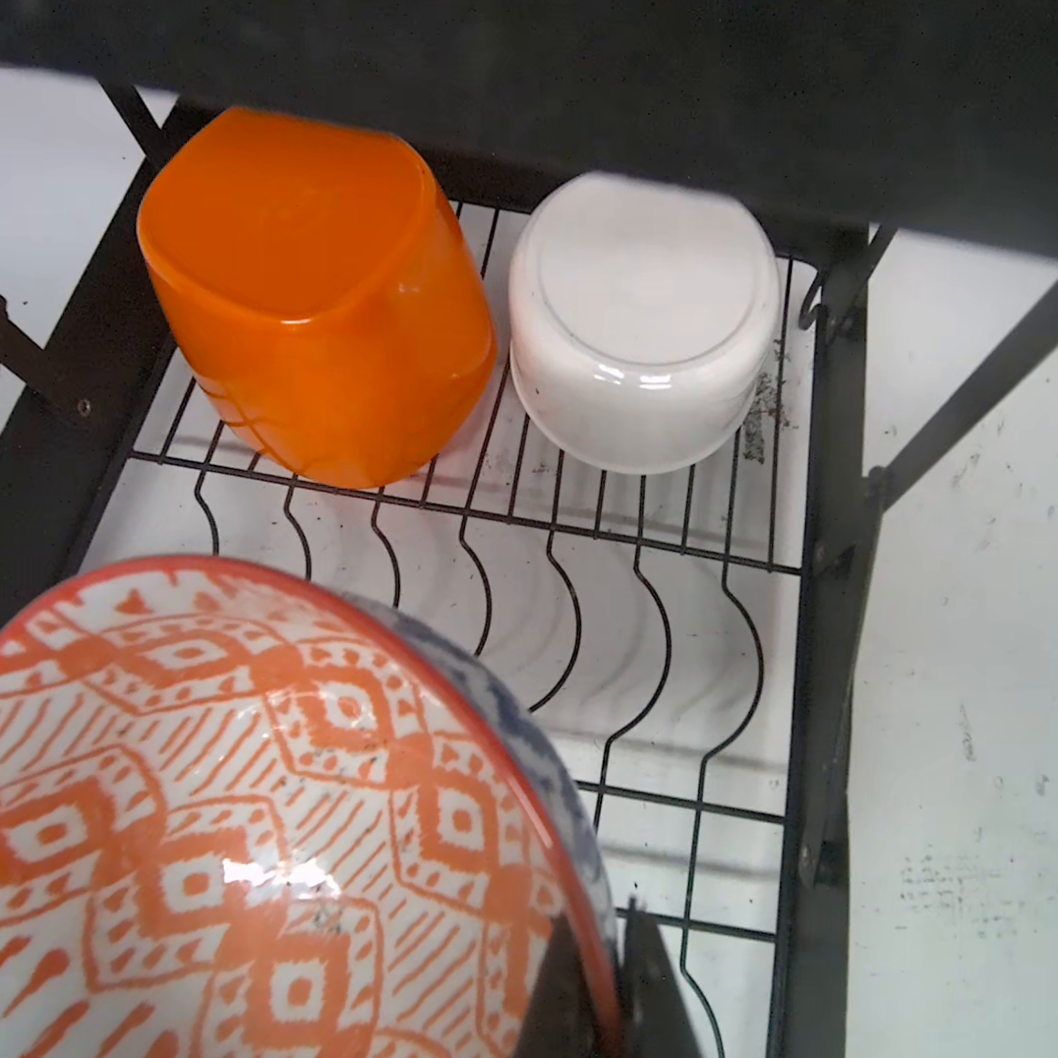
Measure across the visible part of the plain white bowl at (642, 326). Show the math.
Physical size ≈ 9.5 cm
Edges: (508, 304), (772, 353)
Apparent size = sqrt((772 - 508)^2 + (353 - 304)^2) = 269 px
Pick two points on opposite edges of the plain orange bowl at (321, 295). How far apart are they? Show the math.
Physical size ≈ 10.3 cm
Edges: (186, 358), (459, 224)
Apparent size = sqrt((459 - 186)^2 + (358 - 224)^2) = 304 px
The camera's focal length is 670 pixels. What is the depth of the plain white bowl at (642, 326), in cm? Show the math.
Distance from the camera = focal length * physical size / apparent size = 670 * 9.5 / 269 = 23.7 cm
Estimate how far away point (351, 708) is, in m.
0.13
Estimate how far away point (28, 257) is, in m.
0.32
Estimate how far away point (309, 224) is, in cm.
20.8
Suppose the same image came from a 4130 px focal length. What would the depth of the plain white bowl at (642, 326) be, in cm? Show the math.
Distance from the camera = focal length * physical size / apparent size = 4130 * 9.5 / 269 = 145.9 cm
